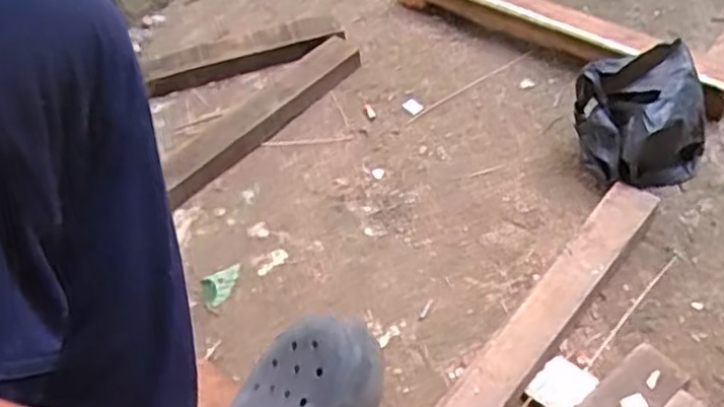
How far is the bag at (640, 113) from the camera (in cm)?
98.1
